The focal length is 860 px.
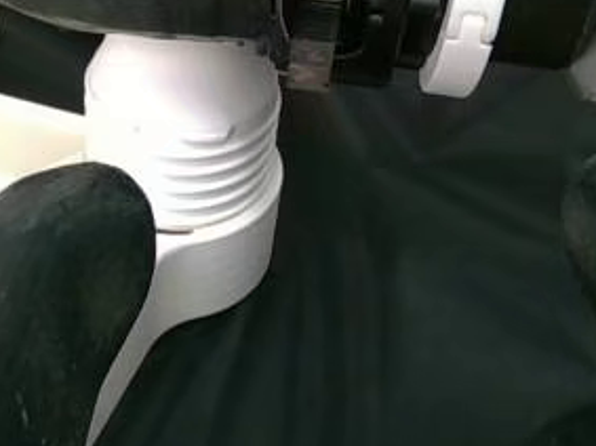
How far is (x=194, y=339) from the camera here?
265mm

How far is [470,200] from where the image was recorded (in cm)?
31.3

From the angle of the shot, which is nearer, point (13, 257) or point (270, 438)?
point (13, 257)

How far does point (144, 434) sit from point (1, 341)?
0.186m

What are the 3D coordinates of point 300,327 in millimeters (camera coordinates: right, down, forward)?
(0, 32, 271)

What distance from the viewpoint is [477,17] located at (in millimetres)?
158

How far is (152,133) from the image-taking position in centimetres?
21.6

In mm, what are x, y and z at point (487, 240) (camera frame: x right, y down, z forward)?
(65, 6, 300)

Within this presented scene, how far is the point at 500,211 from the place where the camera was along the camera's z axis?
310 mm

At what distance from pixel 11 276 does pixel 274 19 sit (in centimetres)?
9.8

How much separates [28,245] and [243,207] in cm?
16.7

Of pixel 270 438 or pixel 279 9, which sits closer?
pixel 279 9

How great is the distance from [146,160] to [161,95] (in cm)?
2.2

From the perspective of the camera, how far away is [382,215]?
0.305 metres

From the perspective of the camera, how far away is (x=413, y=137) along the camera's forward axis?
0.336 metres

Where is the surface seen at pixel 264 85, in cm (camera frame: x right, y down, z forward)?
(-0.9, -3.6, 22.1)

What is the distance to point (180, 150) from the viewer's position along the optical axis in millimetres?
219

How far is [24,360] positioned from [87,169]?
3.2 centimetres

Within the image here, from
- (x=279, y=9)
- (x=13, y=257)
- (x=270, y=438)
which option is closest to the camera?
(x=13, y=257)

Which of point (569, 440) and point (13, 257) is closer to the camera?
point (13, 257)

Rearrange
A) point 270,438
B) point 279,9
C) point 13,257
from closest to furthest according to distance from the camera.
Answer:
point 13,257, point 279,9, point 270,438

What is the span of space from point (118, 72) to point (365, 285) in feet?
0.376

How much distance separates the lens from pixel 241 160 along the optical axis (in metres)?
0.228
